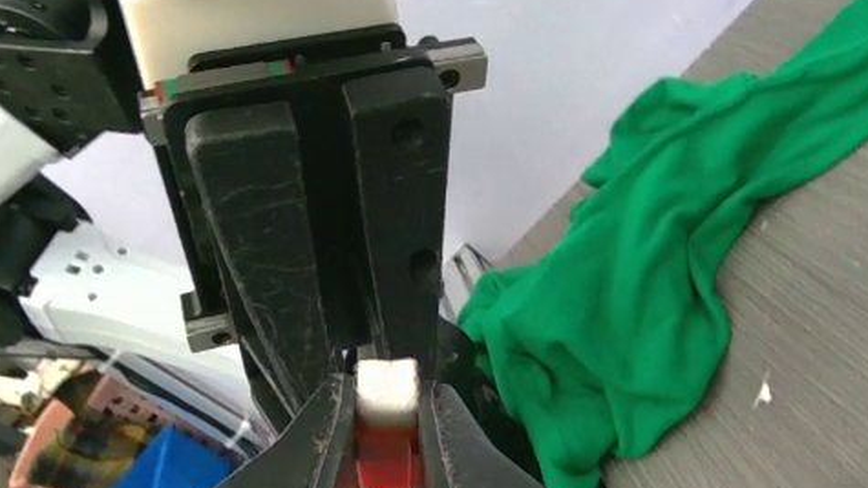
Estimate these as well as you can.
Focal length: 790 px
**Which side of the fingers is the green cloth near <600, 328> on, and how far over? Measure in cm.**
The lateral shift required before the jaws line up with the green cloth is 12 centimeters to the right.

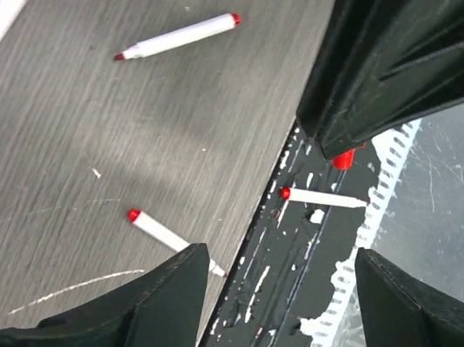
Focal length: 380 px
**Which side of the fingers is the white pen near <225, 22> on, and how far over? Measure in cm.**
The lateral shift required before the jaws line up with the white pen near <225, 22> is 4 centimeters to the left.

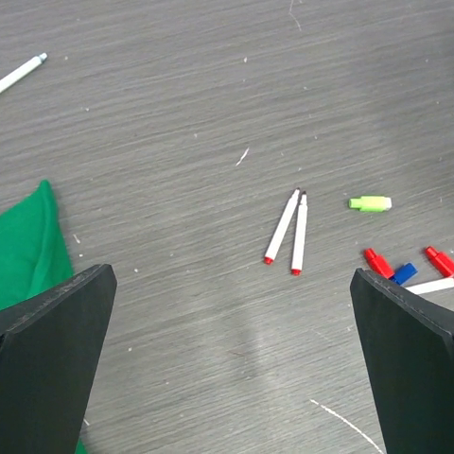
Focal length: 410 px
**Which side of the fingers is the white pen near <35, 61> on, and how far over? Measure in cm.**
The lateral shift required before the jaws line up with the white pen near <35, 61> is 22 centimeters to the left.

